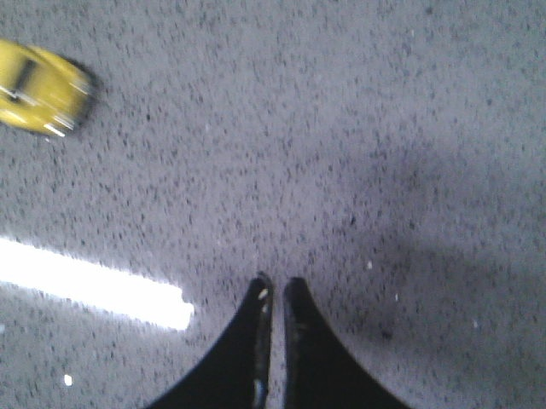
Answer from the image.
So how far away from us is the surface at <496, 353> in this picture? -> Approx. 0.241 metres.
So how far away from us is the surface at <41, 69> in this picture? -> Approx. 0.223 metres.
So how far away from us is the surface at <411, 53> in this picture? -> Approx. 0.261 metres.
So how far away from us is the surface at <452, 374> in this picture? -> Approx. 0.239 metres.
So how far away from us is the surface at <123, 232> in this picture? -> Approx. 0.244 metres.
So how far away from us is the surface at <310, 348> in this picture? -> Approx. 0.079 metres.
